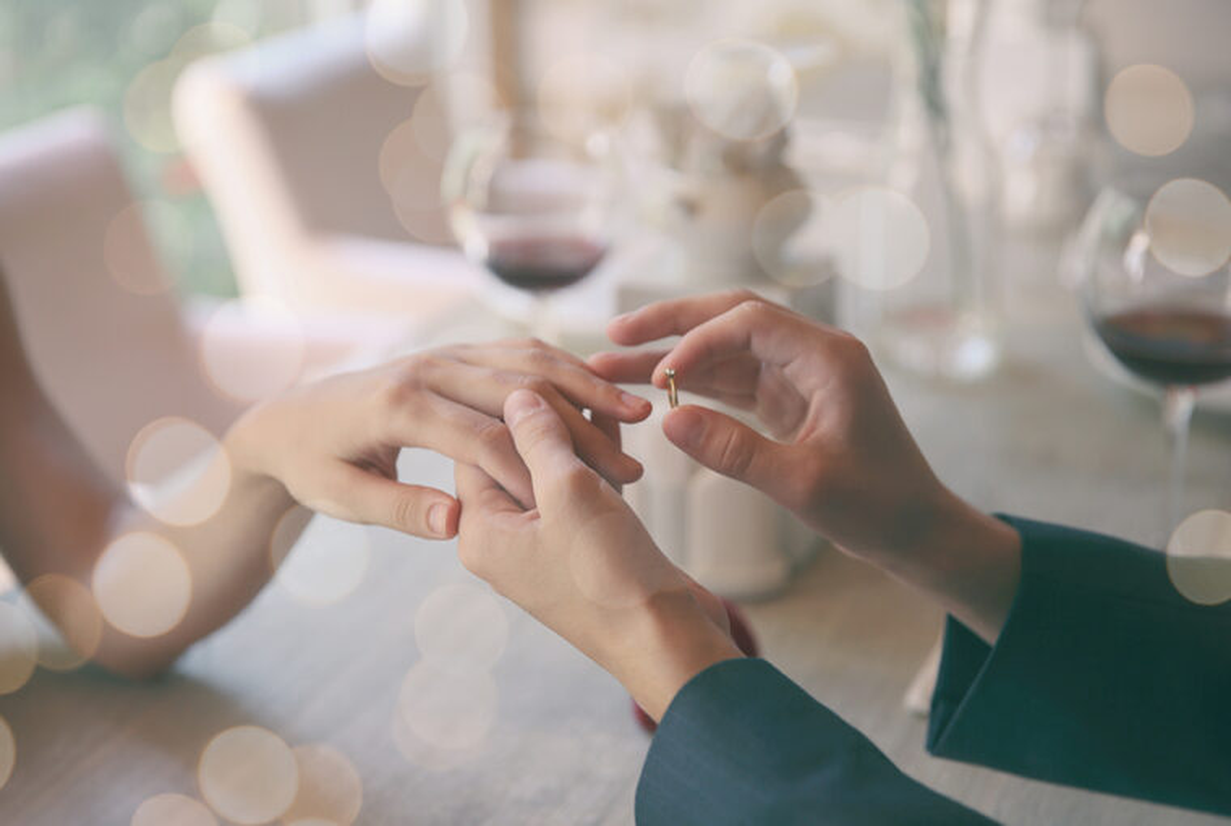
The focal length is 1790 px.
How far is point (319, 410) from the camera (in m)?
0.74
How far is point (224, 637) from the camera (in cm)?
80.8
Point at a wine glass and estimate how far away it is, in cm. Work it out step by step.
Pixel: (532, 206)
Edge pixels: (496, 123), (556, 337)
Span in the image = √((556 − 496)² + (337 − 123)²) = 222 px
Actual span ≈ 13.0 cm
Distance from the camera = focal length × actual span ÷ span in the image = 1790 × 13.0 ÷ 222 = 104.8 cm
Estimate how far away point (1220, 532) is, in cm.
90.2
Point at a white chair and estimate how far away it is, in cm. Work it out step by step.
Pixel: (321, 175)
Edge pixels: (230, 55), (421, 318)
Span in the image = √((421 − 230)² + (318 − 55)²) = 325 px
Actual span ≈ 29.9 cm
Distance from the camera = focal length × actual span ÷ span in the image = 1790 × 29.9 ÷ 325 = 164.7 cm
